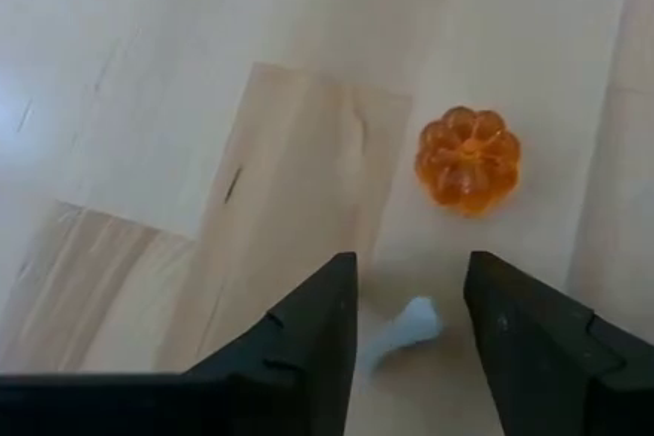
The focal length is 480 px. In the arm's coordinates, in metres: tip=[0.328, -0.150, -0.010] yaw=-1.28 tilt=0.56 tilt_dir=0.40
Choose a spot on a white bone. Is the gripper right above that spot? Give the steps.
White bone: at (402, 335)
Going straight down, the gripper lands at: (416, 274)
Offset right in the image ≈ -0.004 m
Offset up in the image ≈ -0.013 m
Image right, in the arm's axes = (cos(yaw), sin(yaw)) = (cos(-1.28), sin(-1.28)) = (0.287, -0.958)
Image up, in the arm's axes = (-sin(yaw), cos(yaw)) = (0.958, 0.287)
Move = offset right × image right + offset up × image up = -0.004 × (0.287, -0.958) + (-0.013) × (0.958, 0.287) = (-0.014, 0.000) m
New position = tip + move = (0.328, -0.150) + (-0.014, 0.000) = (0.314, -0.150) m
Distance to move = √((-0.014)² + 0.000²) = 0.014 m
Lined up (within 0.02 m)? 0.014 < 0.02, so yes
